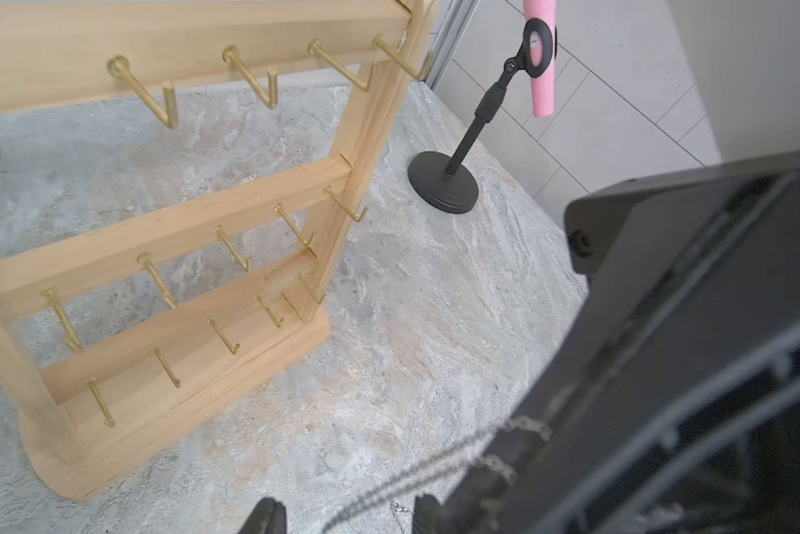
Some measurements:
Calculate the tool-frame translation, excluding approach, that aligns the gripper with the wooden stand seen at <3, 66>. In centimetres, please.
Aligning the claw with the wooden stand seen at <3, 66> in the gripper frame takes 9.1 centimetres to the left and 8.8 centimetres up.
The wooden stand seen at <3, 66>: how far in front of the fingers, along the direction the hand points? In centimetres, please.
5.5 centimetres in the pointing direction.
